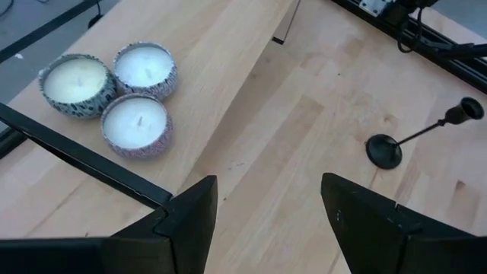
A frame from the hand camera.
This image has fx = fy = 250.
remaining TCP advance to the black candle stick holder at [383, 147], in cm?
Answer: 32.2 centimetres.
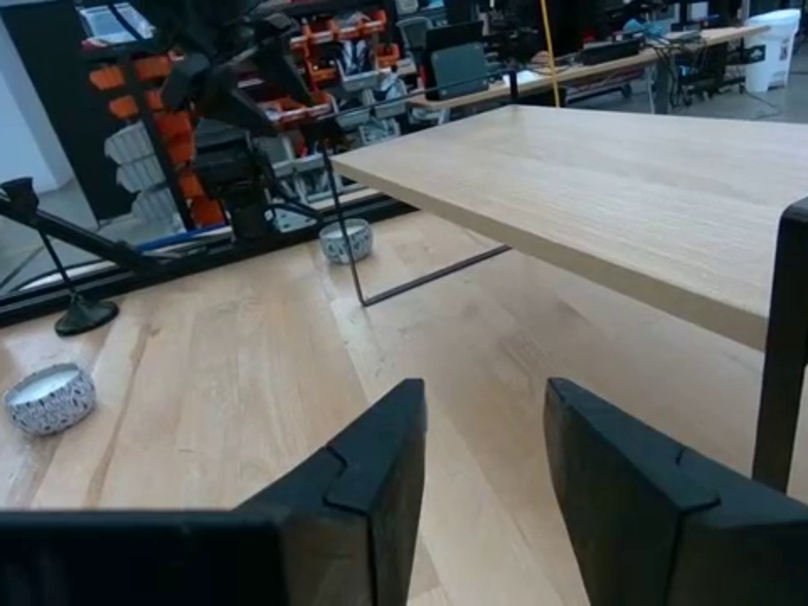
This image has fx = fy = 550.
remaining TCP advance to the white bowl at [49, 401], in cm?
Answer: 27.4 centimetres.
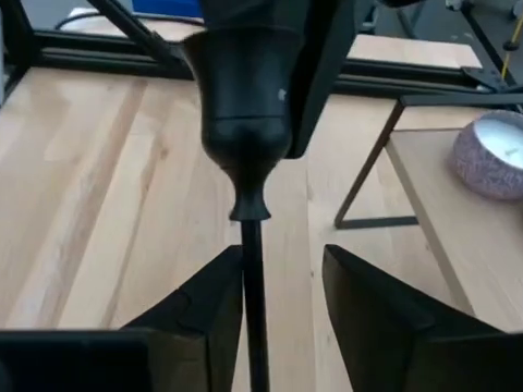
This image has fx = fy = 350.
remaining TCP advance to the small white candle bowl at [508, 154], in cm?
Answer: 12.8 centimetres.
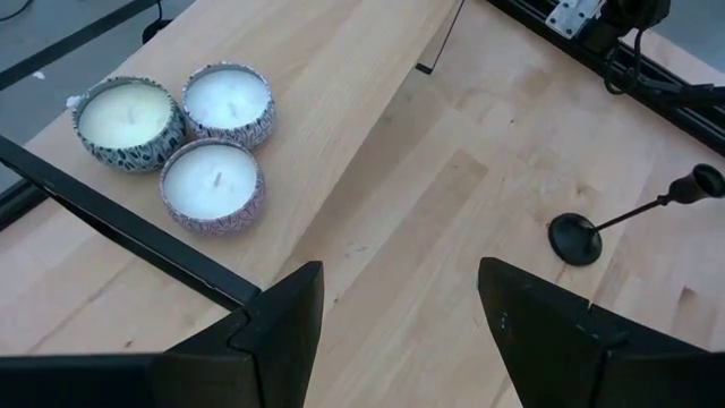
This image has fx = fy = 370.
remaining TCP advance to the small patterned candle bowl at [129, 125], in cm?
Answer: 14.2 centimetres.
